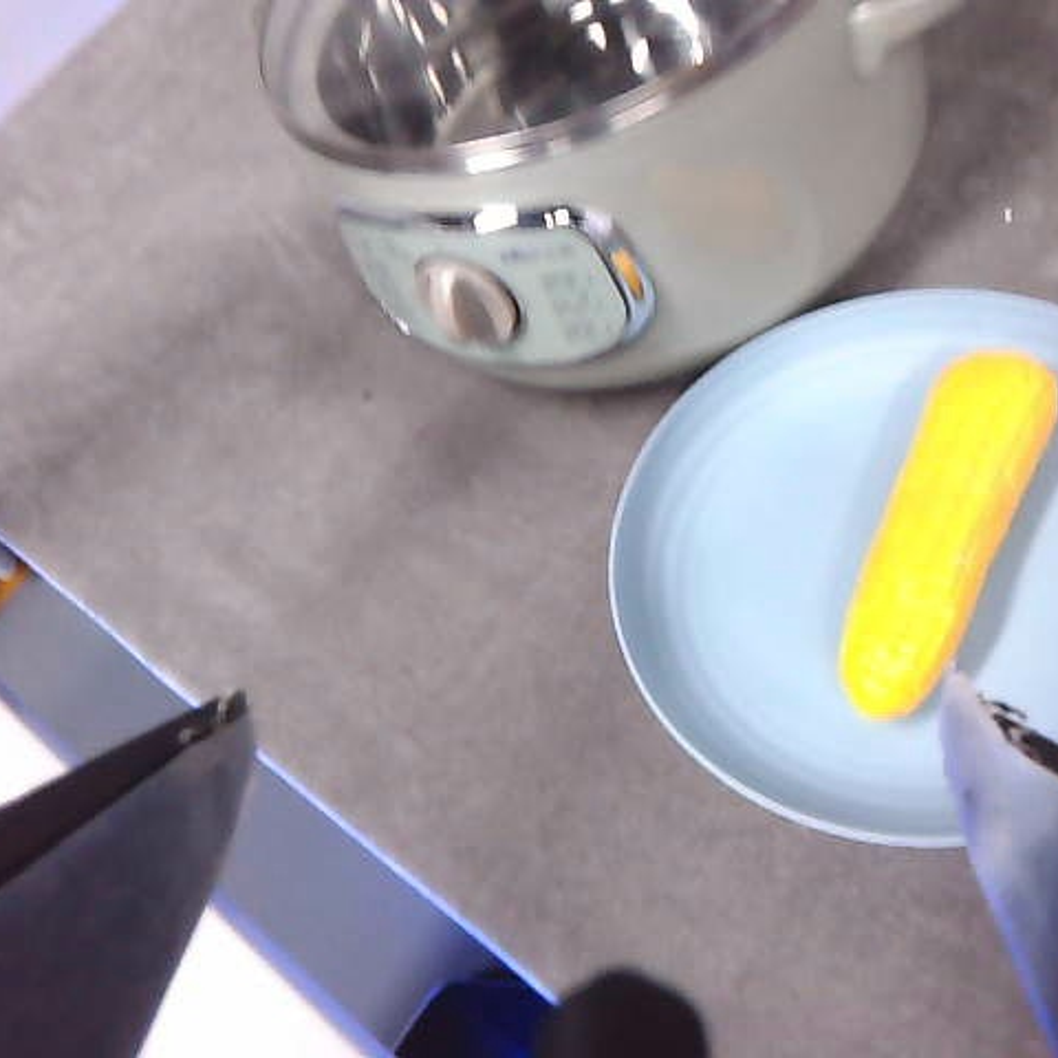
Input: Wiping the photo from its right edge toward its left edge, which gets reached sooner, the steamer or the corn?
Output: the corn
Input: If the camera turned away from the plate at x=743, y=554 by mistake, from which edge of the view would the plate at x=743, y=554 leave, left or right?
Output: right
Input: To correct an aim that landed on the corn when the steamer was the target, which way in the image should it move, right or left?
Output: left
Input: If this image loads line by line from the top down, which of the steamer or the corn appears on screen first?
Output: the steamer
